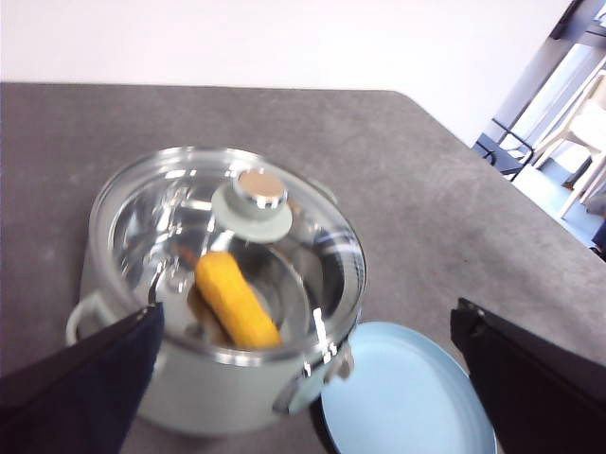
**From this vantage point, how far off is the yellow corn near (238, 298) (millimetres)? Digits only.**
405

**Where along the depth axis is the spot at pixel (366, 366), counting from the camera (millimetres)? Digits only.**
482

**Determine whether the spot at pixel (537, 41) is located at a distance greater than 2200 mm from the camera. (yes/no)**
no

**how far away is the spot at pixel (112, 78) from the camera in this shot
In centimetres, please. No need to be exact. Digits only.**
73

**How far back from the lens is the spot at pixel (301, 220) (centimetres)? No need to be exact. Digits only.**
46

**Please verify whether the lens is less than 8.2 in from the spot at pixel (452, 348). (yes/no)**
yes

